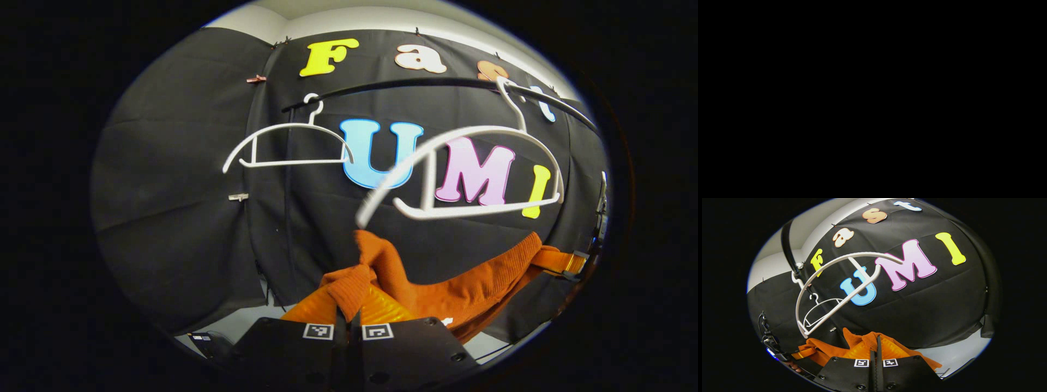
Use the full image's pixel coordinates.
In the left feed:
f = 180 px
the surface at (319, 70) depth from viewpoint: 23.4 inches.
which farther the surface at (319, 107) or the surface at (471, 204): The surface at (471, 204).
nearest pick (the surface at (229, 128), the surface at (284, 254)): The surface at (229, 128).
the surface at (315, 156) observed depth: 28.5 inches.
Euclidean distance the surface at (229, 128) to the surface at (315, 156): 18.3 inches.
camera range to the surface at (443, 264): 27.9 inches.
